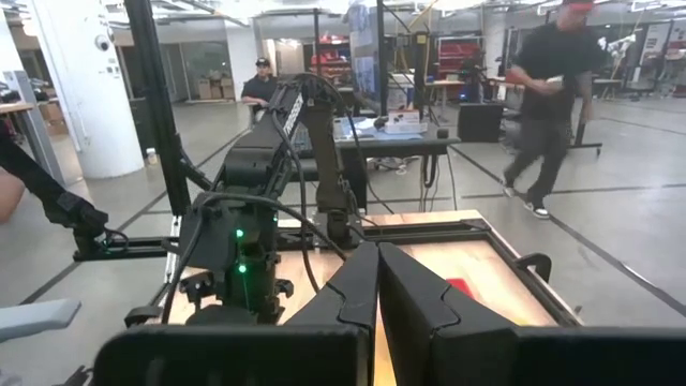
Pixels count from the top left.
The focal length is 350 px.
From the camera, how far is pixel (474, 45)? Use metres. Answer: 3.804 m.
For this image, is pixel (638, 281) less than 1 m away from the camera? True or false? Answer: False.
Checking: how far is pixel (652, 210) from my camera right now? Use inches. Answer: 105.2 in.
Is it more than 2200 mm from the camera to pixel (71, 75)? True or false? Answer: True.
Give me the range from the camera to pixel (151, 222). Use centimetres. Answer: 264.5 cm.
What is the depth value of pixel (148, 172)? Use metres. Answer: 3.776 m.
